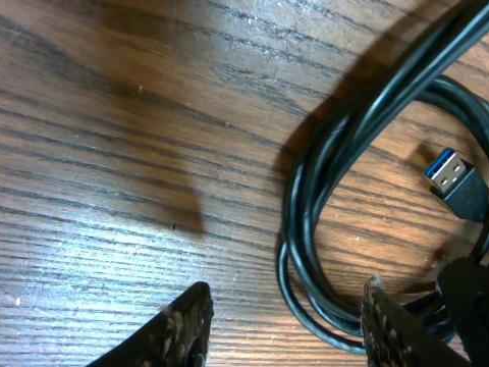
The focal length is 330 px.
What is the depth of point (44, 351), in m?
0.109
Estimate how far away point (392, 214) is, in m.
0.130
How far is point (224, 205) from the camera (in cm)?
10.6
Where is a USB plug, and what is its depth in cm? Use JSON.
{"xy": [458, 187], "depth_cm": 11.5}
